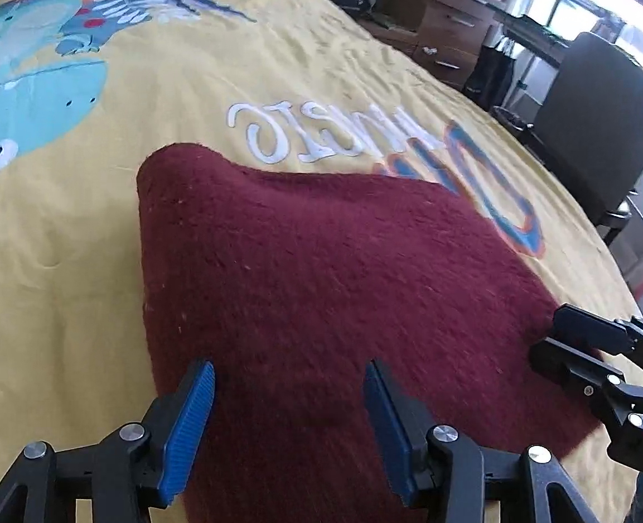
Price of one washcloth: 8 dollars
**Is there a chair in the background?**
Yes, there is.

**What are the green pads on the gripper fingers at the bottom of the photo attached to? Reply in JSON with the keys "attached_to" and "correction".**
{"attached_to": "black gripper fingers", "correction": "the pads are blue, not green"}

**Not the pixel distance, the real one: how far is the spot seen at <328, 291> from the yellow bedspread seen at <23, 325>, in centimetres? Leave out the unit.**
20.0

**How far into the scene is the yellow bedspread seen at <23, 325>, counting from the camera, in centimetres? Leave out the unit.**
15.8

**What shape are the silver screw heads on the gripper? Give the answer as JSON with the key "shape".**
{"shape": "round"}

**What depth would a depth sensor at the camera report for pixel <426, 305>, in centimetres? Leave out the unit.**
16.5

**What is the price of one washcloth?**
8 dollars

